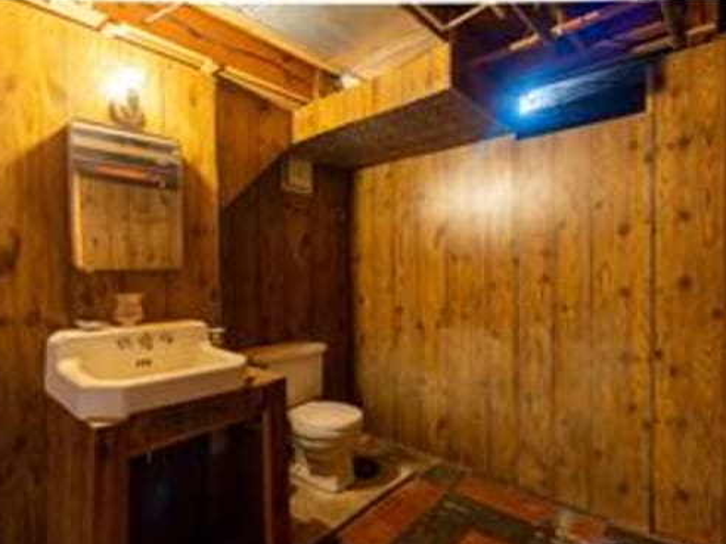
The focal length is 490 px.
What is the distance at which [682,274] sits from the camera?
194cm

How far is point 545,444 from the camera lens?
235cm

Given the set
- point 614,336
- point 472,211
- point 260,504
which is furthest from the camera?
point 472,211

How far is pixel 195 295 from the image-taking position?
6.59ft

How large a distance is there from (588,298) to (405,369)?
1.16m

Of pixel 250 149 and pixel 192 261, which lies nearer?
pixel 192 261

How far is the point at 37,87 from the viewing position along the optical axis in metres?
1.59

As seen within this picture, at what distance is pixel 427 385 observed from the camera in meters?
2.84

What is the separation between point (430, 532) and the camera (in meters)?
2.03

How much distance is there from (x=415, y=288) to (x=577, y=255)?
3.08 feet

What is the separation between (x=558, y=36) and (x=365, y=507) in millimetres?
2108

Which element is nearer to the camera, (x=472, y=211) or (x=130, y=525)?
(x=130, y=525)

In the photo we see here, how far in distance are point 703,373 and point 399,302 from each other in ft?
5.02

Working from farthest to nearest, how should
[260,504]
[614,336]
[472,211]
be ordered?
[472,211], [614,336], [260,504]

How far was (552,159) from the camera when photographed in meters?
2.30

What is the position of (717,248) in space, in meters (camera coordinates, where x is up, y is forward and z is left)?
(0.08, 1.85, -1.30)

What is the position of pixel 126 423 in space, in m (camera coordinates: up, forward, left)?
(-0.41, 1.31, 0.64)

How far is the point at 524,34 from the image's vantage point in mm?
2157

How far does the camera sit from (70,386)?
1.37 m

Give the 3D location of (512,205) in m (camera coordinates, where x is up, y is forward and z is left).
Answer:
(0.32, 2.44, -0.73)

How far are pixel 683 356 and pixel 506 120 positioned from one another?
1244mm

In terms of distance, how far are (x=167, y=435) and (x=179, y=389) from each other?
14 cm
